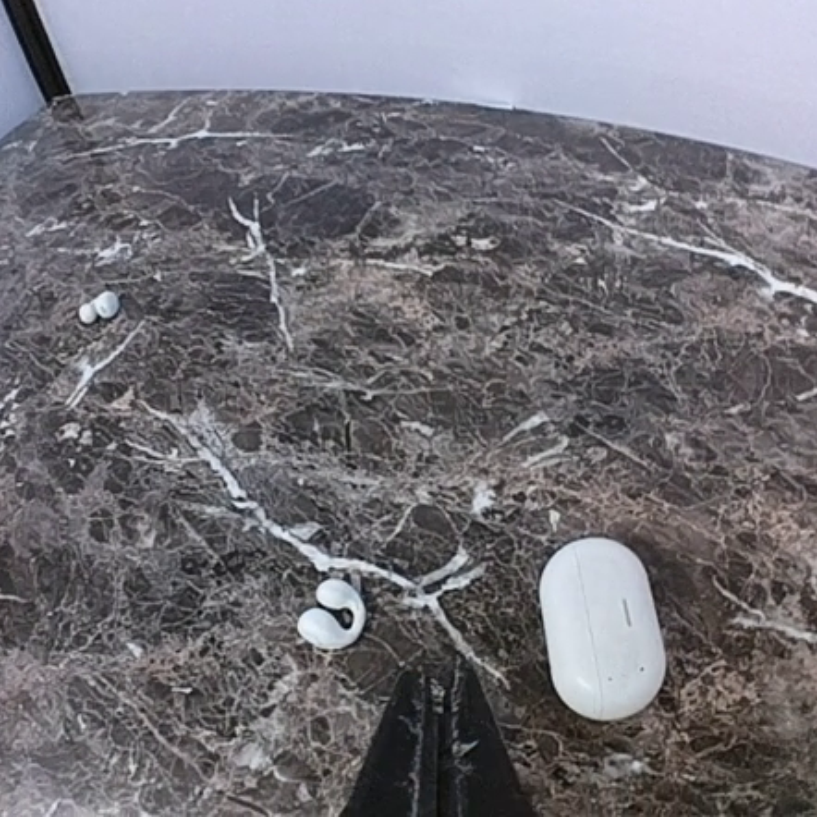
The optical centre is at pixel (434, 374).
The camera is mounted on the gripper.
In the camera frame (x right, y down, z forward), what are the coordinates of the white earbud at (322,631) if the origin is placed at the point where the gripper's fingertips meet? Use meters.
(-0.041, 0.041, 0.122)
